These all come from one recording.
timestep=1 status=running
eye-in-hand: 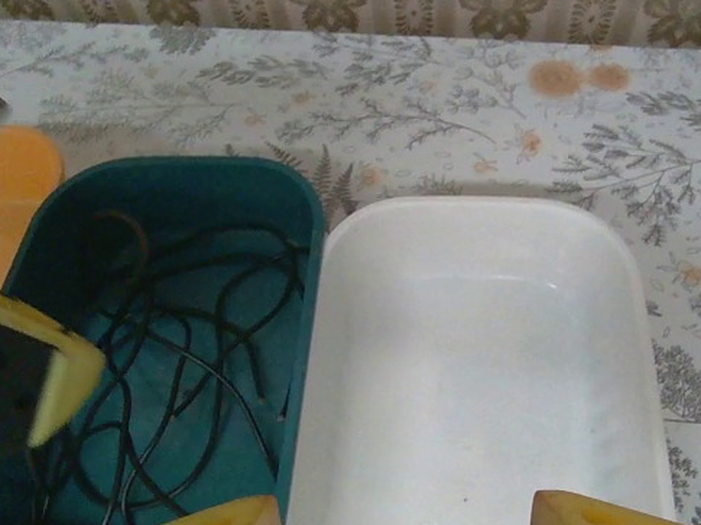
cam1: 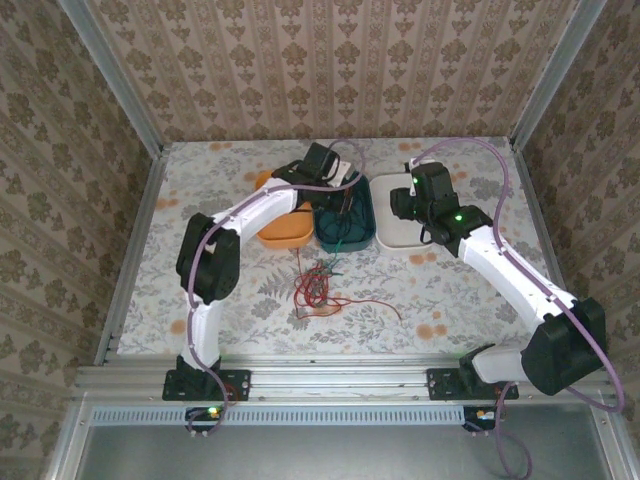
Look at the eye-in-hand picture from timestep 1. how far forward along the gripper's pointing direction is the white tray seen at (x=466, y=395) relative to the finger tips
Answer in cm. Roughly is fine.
20 cm
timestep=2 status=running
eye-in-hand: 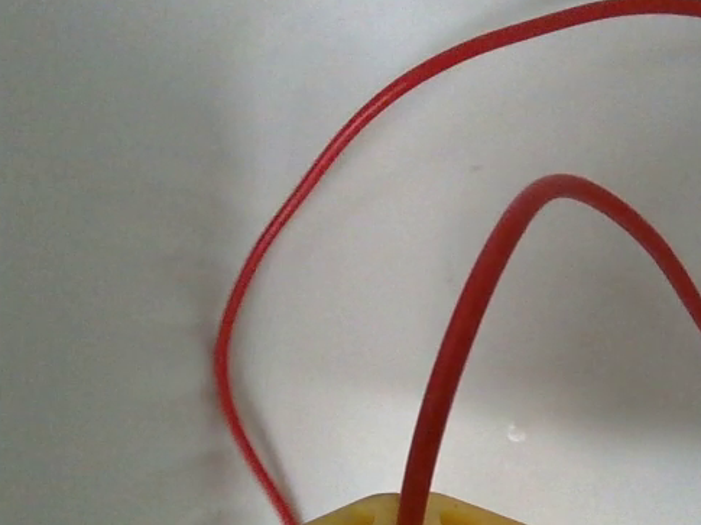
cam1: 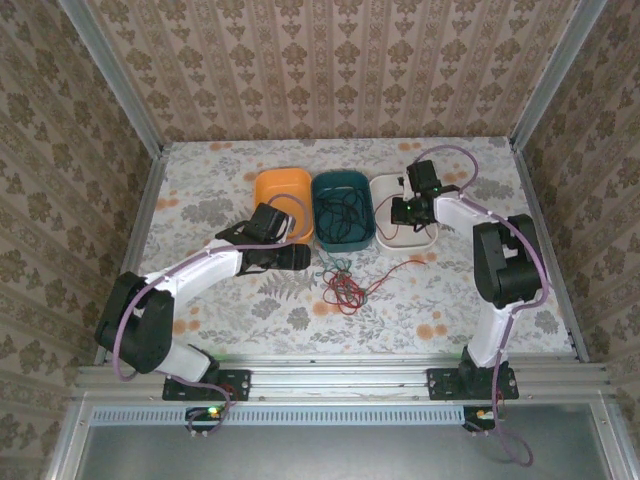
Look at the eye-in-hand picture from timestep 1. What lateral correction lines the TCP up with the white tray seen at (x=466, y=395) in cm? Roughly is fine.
right 4 cm
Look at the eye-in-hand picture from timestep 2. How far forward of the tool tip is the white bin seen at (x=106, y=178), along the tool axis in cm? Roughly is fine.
4 cm
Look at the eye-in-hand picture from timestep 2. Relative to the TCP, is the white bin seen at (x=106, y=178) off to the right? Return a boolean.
false
